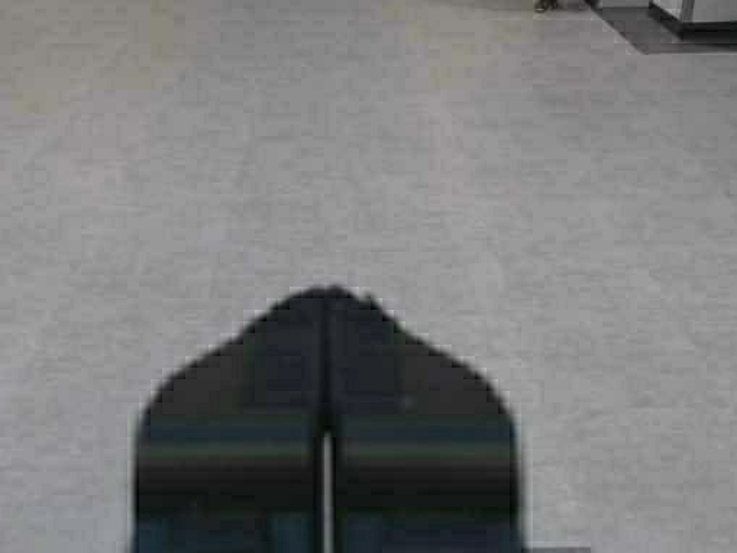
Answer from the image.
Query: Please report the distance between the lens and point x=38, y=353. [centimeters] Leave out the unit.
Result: 225
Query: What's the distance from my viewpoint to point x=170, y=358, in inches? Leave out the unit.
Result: 87
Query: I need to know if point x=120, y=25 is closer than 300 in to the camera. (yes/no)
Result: Yes.
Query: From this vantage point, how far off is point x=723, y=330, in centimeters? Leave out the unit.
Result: 228
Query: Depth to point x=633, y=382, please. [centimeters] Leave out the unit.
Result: 210
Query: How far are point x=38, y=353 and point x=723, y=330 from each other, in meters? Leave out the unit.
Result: 1.61
